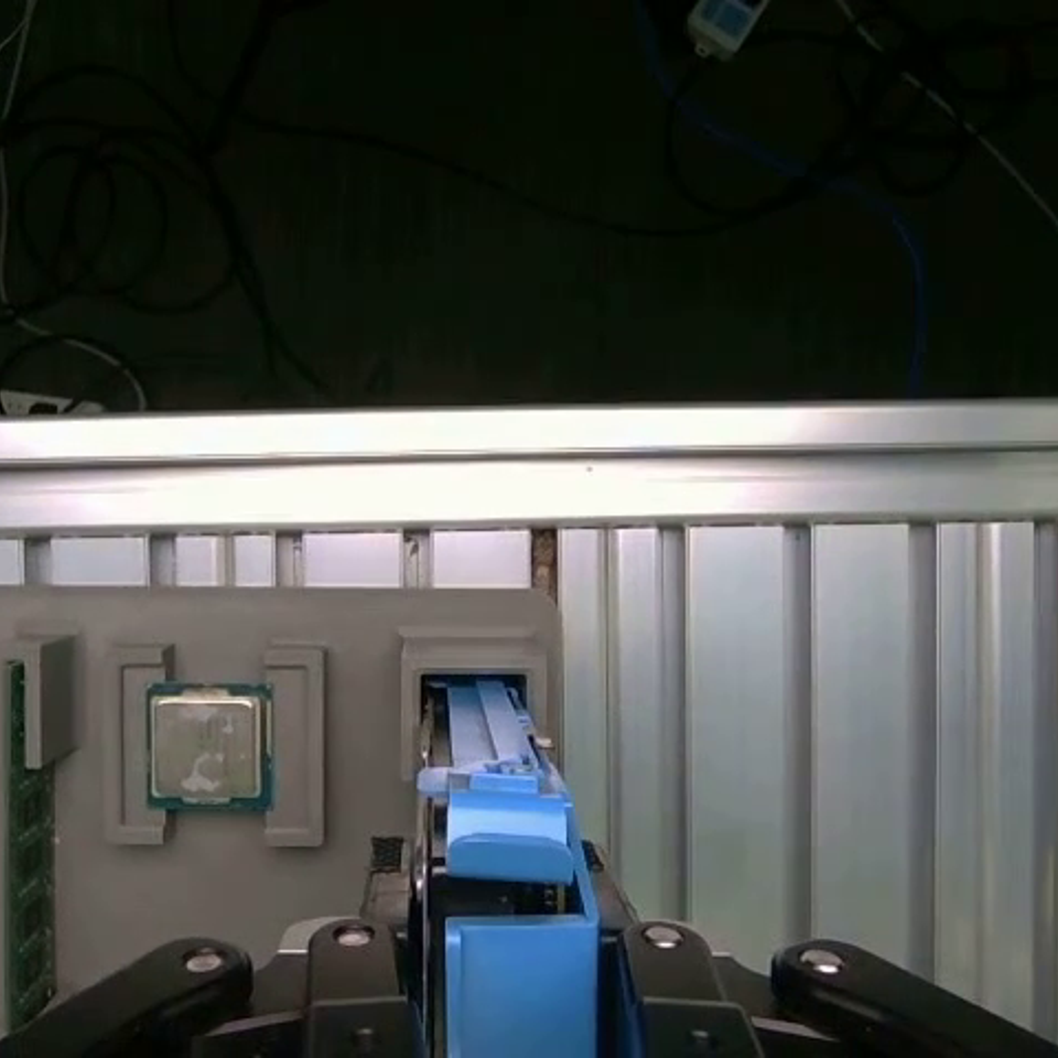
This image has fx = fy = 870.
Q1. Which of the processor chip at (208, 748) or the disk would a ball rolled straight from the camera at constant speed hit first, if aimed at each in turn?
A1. the disk

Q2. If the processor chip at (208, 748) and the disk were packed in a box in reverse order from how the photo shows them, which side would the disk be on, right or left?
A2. left

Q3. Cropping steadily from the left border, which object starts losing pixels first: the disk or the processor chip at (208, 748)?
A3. the processor chip

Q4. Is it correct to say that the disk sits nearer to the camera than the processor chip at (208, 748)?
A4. yes

